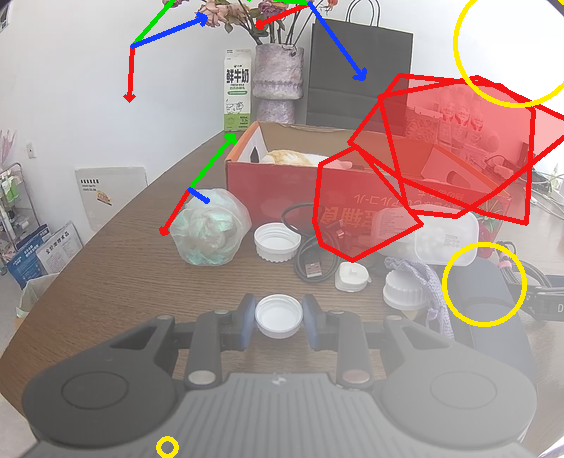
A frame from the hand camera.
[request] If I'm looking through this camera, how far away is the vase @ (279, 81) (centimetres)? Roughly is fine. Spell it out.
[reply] Fifty-eight centimetres.
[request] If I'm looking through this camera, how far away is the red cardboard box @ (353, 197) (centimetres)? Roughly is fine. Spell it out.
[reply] Twenty-four centimetres.
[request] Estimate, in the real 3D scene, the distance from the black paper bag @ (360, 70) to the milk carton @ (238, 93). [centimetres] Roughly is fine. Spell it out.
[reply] Thirty-three centimetres.
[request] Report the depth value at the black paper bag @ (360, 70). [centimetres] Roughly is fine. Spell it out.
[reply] Fifty-five centimetres.
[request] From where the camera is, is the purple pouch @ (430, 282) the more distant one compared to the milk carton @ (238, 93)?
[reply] Nope.
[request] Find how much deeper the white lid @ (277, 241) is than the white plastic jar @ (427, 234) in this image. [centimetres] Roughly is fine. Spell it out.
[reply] Seven centimetres.
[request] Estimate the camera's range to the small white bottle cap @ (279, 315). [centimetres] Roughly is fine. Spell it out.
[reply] Fourteen centimetres.
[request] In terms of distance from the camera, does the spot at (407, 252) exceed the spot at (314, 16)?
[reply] Nope.
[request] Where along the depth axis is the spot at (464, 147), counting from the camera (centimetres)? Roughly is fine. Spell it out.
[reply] Fifty-eight centimetres.
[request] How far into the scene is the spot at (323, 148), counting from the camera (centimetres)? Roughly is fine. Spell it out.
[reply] Forty-four centimetres.
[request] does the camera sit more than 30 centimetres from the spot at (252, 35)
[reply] Yep.
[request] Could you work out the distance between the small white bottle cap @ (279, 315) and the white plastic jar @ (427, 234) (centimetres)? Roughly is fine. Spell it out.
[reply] Eleven centimetres.
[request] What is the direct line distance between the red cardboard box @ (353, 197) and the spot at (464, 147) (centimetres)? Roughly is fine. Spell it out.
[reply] Sixty-one centimetres.
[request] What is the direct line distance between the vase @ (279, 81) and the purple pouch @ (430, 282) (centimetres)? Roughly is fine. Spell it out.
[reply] Sixty-one centimetres.
